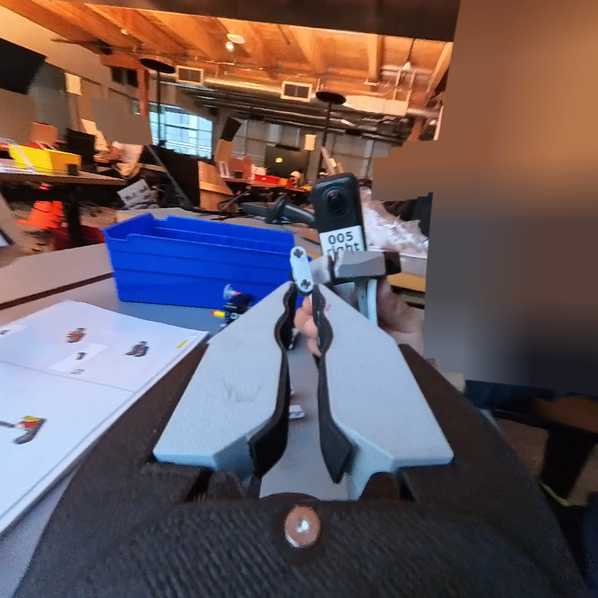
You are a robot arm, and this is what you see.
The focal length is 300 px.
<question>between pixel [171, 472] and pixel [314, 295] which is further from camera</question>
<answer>pixel [314, 295]</answer>
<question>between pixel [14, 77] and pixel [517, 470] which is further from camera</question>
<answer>pixel [14, 77]</answer>
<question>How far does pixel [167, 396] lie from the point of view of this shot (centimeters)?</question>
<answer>7.7 centimetres</answer>
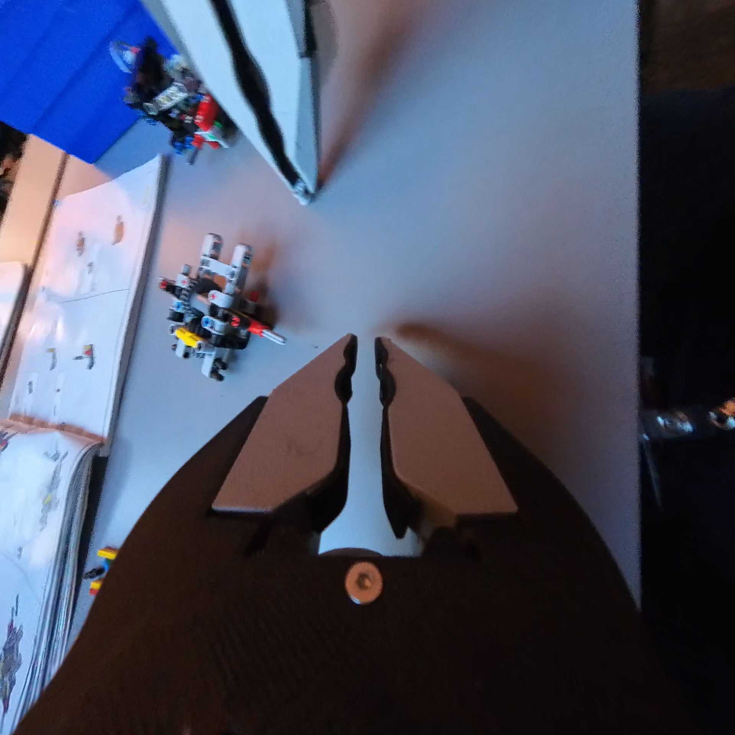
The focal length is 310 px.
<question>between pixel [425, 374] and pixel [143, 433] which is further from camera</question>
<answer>pixel [143, 433]</answer>
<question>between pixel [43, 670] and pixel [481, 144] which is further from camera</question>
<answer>pixel [43, 670]</answer>
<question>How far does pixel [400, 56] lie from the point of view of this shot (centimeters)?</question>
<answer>19.0 centimetres</answer>
